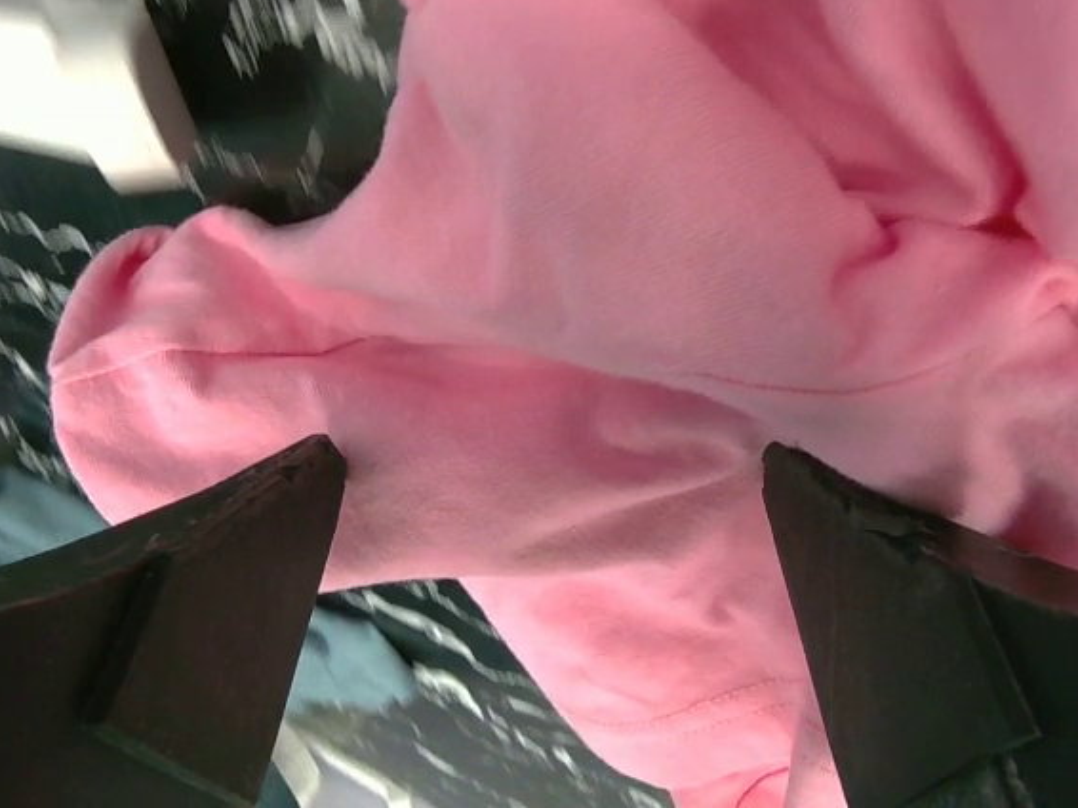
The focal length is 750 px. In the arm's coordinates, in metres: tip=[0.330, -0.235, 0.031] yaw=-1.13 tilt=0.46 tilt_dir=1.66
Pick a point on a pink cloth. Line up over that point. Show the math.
Pink cloth: at (743, 170)
Where the gripper would land: (553, 454)
Offset right in the picture ~ 0.025 m
Offset up in the picture ~ 0.063 m
Picture right, in the arm's axes = (cos(yaw), sin(yaw)) = (cos(-1.13), sin(-1.13)) = (0.427, -0.904)
Picture up, in the arm's axes = (-sin(yaw), cos(yaw)) = (0.904, 0.427)
Move = offset right * picture right + offset up * picture up = 0.025 * (0.427, -0.904) + 0.063 * (0.904, 0.427) = (0.068, 0.004) m
Goal = tip + move = (0.330, -0.235) + (0.068, 0.004) = (0.398, -0.231) m
Distance to move = sqrt(0.068**2 + 0.004**2) = 0.068 m
Lined up already (within 0.02 m)? 0.068 >= 0.02, so no
